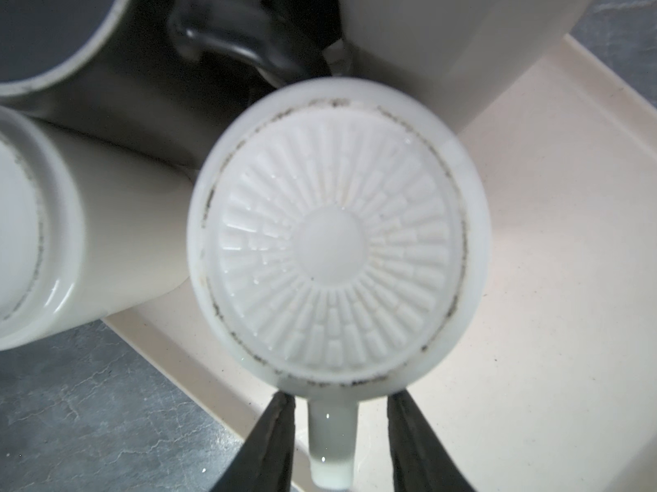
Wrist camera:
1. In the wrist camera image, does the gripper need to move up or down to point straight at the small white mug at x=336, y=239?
Should be up.
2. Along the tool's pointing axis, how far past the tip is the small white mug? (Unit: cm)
Approx. 0.7 centimetres.
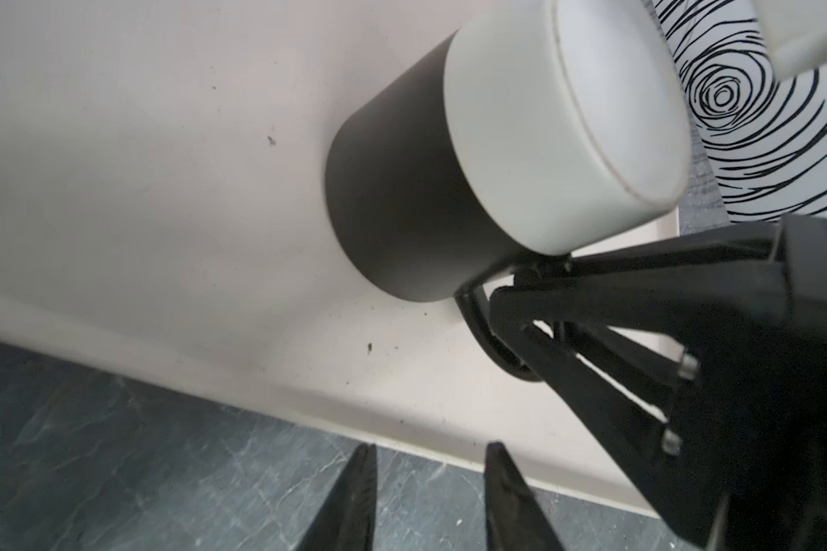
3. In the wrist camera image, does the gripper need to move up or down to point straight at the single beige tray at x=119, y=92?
Should be up.
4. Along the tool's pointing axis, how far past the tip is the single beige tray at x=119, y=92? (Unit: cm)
Approx. 6.8 centimetres.
